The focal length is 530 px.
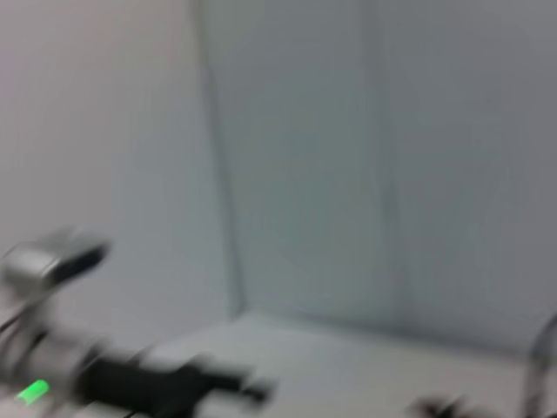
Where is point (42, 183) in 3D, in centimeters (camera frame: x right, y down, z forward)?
(-38.6, -4.3, 84.7)

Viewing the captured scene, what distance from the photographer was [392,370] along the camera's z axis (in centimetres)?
75.5

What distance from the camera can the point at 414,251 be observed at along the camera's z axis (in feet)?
2.736

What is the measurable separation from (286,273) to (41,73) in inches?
21.40

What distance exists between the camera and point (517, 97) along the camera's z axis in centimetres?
70.7

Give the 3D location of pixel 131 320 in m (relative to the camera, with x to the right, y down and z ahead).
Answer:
(-0.267, 0.192, 0.928)

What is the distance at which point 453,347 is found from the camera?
80.7 cm

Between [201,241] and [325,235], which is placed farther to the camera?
[201,241]

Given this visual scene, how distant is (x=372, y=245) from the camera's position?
0.877 m

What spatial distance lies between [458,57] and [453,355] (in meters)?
0.430

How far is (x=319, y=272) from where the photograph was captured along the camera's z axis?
0.953 metres

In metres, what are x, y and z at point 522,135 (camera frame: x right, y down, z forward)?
(0.318, -0.100, 0.710)

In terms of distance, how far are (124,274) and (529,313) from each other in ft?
2.123

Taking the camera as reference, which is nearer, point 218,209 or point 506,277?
point 506,277

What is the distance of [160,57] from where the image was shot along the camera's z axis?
99.5cm

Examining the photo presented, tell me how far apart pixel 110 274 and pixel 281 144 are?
1.234 ft

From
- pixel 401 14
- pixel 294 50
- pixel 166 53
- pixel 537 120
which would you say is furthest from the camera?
pixel 166 53

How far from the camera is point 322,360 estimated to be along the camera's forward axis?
81.8 cm

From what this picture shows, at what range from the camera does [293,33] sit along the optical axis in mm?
909

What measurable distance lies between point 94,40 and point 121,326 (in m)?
0.496

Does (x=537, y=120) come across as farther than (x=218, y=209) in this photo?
No

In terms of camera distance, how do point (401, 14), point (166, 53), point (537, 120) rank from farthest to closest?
point (166, 53) → point (401, 14) → point (537, 120)

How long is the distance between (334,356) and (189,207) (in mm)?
397
